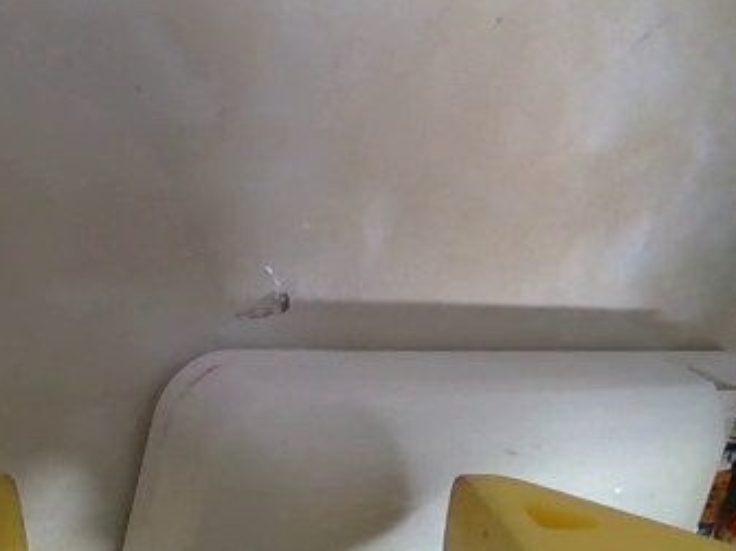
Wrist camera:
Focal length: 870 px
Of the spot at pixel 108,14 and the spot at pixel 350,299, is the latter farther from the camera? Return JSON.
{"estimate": true}
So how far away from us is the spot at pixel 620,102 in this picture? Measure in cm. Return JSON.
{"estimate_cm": 13.5}
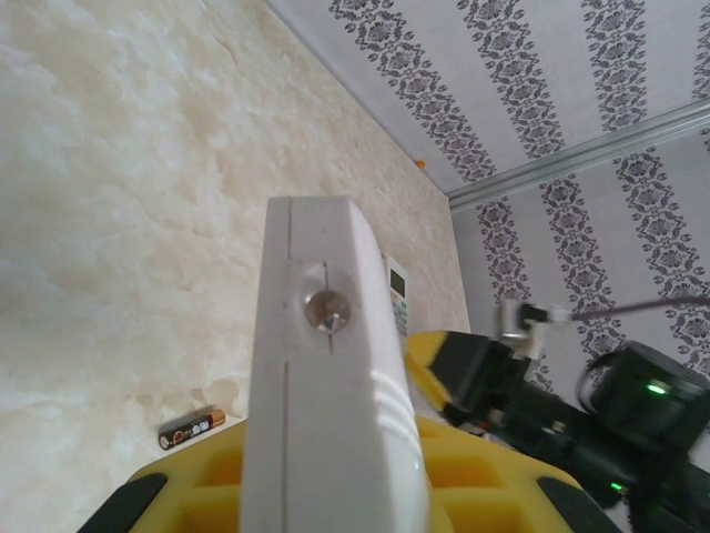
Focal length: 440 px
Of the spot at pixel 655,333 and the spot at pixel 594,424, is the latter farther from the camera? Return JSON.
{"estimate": false}
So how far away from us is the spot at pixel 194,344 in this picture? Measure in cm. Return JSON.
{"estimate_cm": 28.6}
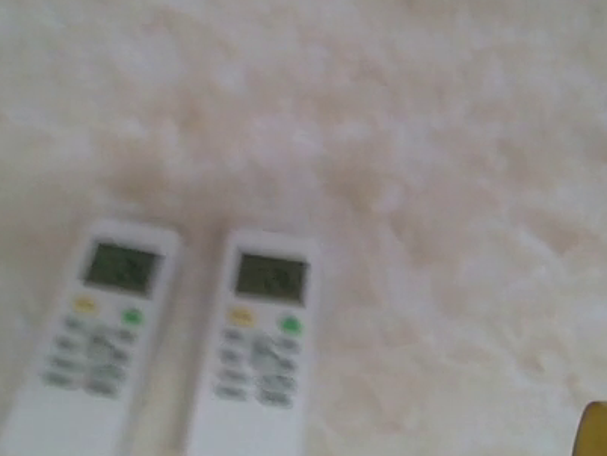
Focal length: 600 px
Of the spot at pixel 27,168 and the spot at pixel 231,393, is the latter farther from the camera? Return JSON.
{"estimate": false}
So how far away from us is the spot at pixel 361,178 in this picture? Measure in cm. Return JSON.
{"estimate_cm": 37.6}
